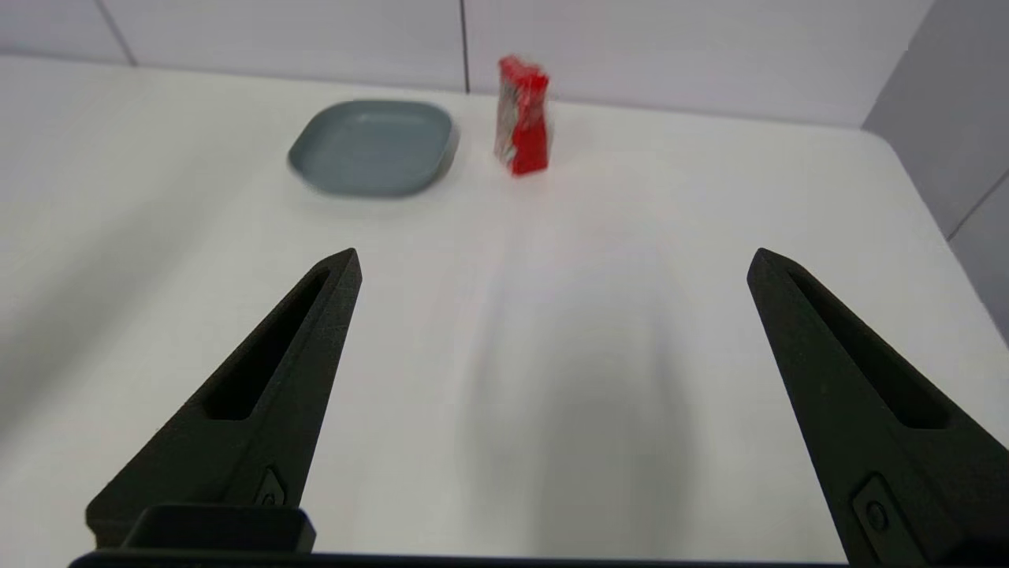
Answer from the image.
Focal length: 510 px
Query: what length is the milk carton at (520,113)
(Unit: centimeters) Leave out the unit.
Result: 9.3
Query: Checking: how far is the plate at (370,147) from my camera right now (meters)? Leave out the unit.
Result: 0.481
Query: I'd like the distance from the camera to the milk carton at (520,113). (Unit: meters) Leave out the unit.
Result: 0.397
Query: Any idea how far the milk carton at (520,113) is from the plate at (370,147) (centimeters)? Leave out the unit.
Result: 16.3
